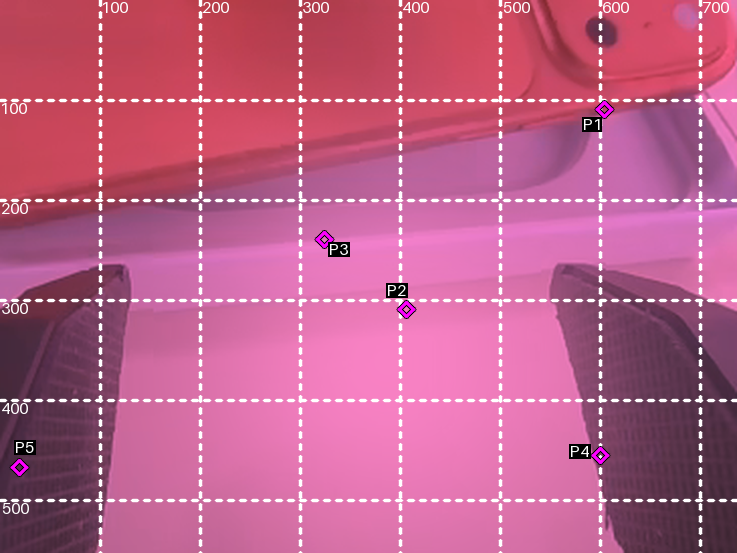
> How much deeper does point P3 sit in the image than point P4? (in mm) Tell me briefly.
Roughly 85 mm farther from the camera.
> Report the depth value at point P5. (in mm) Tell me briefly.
It's roughly 61 mm from the lens.
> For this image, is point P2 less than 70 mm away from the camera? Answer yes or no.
no
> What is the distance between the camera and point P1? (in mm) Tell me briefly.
178 mm, roughly.
